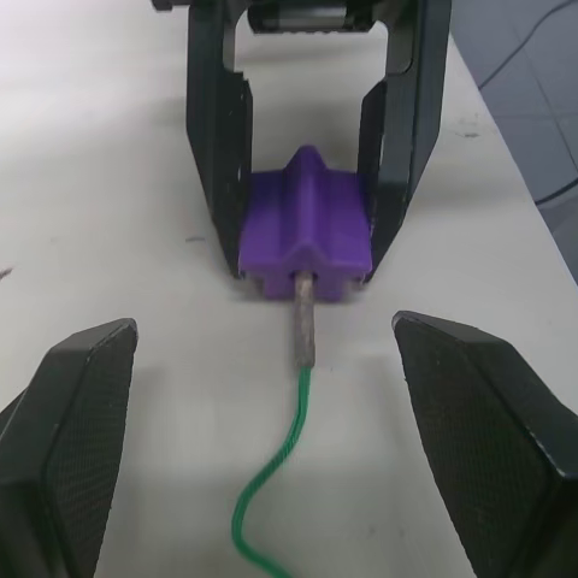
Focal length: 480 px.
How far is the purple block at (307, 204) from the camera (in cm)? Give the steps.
Actual size ≈ 3.1 cm
Opposite edges: (305, 270), (310, 146)
Apparent size = sqrt((310 - 305)^2 + (270 - 146)^2) = 124 px
Distance from the camera = focal length * actual size / apparent size = 480 * 3.1 / 124 = 12.0 cm
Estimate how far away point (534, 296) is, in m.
0.122
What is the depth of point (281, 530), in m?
0.100
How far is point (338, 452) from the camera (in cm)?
10.6
